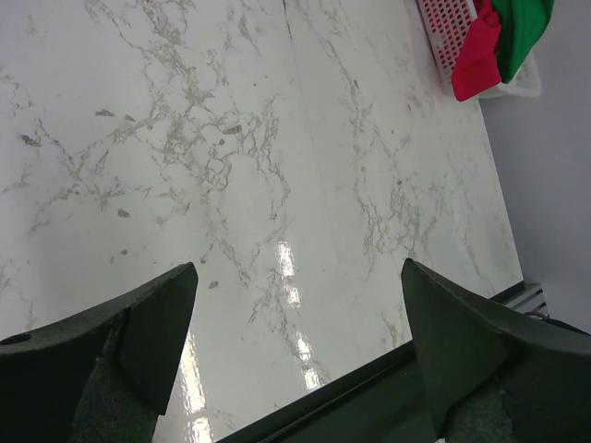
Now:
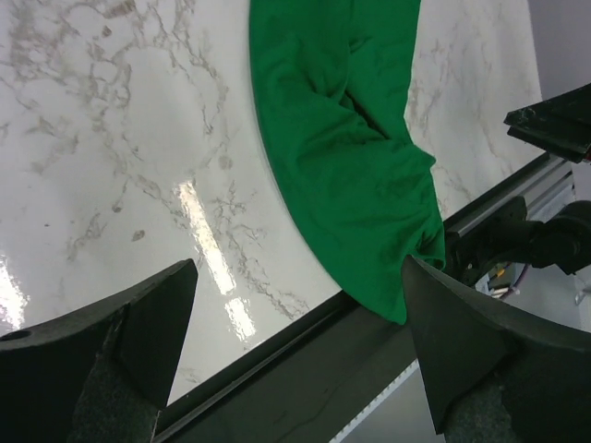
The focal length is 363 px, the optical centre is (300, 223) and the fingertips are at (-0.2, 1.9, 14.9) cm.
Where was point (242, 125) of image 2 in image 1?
[296, 217]
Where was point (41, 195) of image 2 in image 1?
[157, 240]
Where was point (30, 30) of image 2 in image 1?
[179, 134]
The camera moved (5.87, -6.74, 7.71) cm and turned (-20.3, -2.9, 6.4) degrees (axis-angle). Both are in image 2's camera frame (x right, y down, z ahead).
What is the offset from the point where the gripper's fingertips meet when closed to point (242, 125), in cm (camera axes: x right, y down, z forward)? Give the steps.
Same point in image 1: (296, 217)
Lens distortion: small
Without the rotation = (296, 217) rotated by (20.3, 2.9, -6.4) degrees = (307, 82)
Parallax in x = 307 - 242 = 65 px
Pixels from centre = 307 - 300 = 7 px
Depth = (focal length * move right - pixels from centre * move ahead) / parallax = (363 * 5.87 - 7 * 7.71) / 65 = (2130.81 - 53.97) / 65 = 2076.84 / 65 = 32.0 cm
Right of the camera = (x - centre x) * depth / focal length = (242 - 300) * 32.0 / 363 = -5.1 cm
Down from the camera = (y - centre y) * depth / focal length = (125 - 223) * 32.0 / 363 = -8.6 cm
From the fingertips = (right, down, depth) - fingertips = (-5.1, -8.6, 32.0) - (-0.2, 1.9, 14.9) = (-4.9, -10.5, 17.1) cm
Would the fingertips close on that exact spot? no
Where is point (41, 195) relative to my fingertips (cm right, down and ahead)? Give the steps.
Same point in image 1: (157, 240)
Lens distortion: small
Without the rotation = (157, 240) rotated by (20.3, 2.9, -6.4) degrees = (168, 125)
Parallax in x = 168 - 41 = 127 px
Pixels from centre = 168 - 300 = -132 px
Depth = (focal length * move right - pixels from centre * move ahead) / parallax = (363 * 5.87 - (-132) * 7.71) / 127 = (2130.81 - (-1017.72)) / 127 = 3148.53 / 127 = 24.8 cm
Right of the camera: about -18.0 cm
Down from the camera: about -2.0 cm
From the fingertips = (right, down, depth) - fingertips = (-18.0, -2.0, 24.8) - (-0.2, 1.9, 14.9) = (-17.8, -3.9, 9.9) cm
Would the fingertips close on that exact spot? no
